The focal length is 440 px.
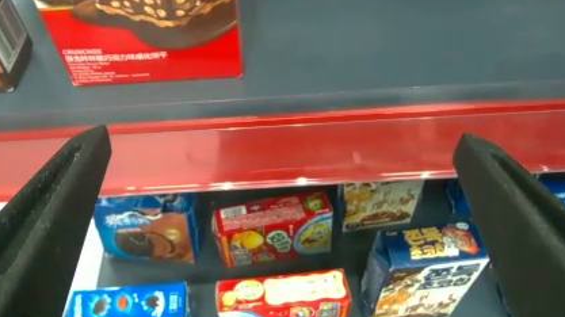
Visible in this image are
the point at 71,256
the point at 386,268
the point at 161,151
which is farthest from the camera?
the point at 386,268

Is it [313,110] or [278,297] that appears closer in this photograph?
[313,110]

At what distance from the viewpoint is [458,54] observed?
261mm

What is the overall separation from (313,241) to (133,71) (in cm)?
40.1

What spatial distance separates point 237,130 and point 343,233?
1.386ft

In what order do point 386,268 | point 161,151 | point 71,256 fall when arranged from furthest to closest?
point 386,268, point 161,151, point 71,256

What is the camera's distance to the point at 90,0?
19.3 centimetres

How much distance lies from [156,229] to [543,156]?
43.1 centimetres

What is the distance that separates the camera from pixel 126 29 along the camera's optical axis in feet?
0.671

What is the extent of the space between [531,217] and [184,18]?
166 millimetres

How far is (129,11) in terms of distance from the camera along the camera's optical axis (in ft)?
0.653

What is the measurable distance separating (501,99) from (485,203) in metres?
0.156

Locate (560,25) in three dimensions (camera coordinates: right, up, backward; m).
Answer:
(0.170, 0.082, -0.287)

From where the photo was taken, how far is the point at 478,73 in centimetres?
25.0

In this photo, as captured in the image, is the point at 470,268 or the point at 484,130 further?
the point at 470,268

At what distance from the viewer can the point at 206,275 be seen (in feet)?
1.879

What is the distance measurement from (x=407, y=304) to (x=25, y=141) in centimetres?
44.0

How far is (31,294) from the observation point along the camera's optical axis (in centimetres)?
7.7

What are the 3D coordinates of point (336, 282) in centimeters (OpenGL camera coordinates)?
(5.9, -13.8, -49.2)

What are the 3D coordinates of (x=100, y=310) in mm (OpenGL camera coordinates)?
(-201, -169, -466)

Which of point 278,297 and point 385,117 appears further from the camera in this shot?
point 278,297

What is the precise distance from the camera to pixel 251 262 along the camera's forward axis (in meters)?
0.583

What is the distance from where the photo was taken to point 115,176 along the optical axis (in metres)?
0.228
